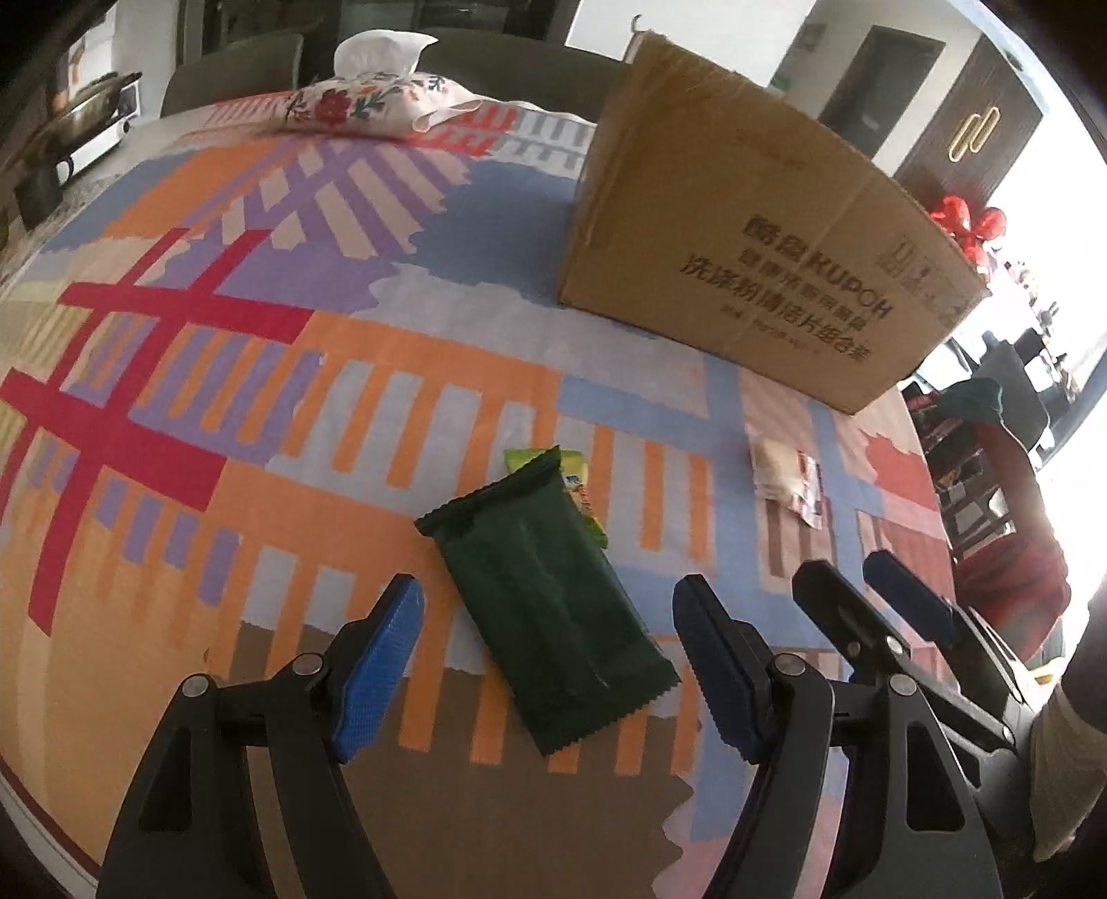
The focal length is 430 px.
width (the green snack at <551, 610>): 4.7 cm
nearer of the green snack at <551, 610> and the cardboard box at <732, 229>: The green snack
